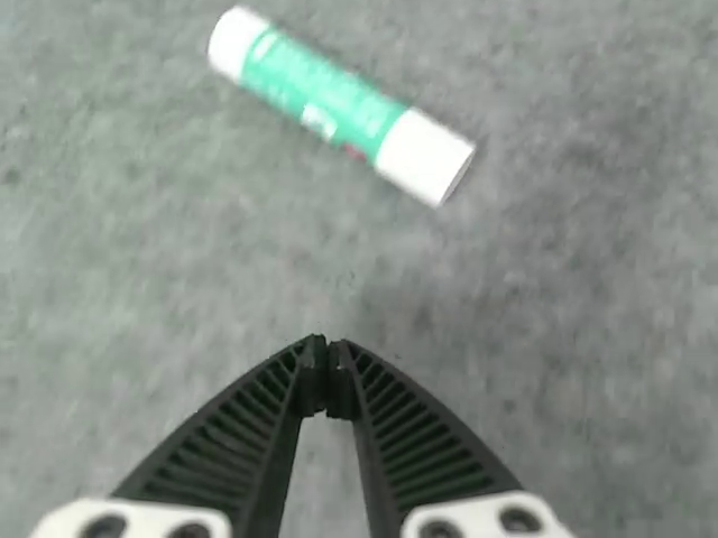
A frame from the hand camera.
Q1. Depth reading at the surface at (247, 21)? I need it in centimetres.
A1. About 15.8 cm from the camera.

Q2. The surface at (616, 438) nearer to the lens than the surface at (136, 489)? (Y/N)
A2. N.

Q3. Estimate the true distance between the surface at (616, 438) and the surface at (247, 21). I need it in centimetres.
A3. It comes to 16.3 cm.

Q4. Work out how far the surface at (144, 253) is from the camera's viewpoint. I need it in centimetres.
A4. 16.4 cm or so.

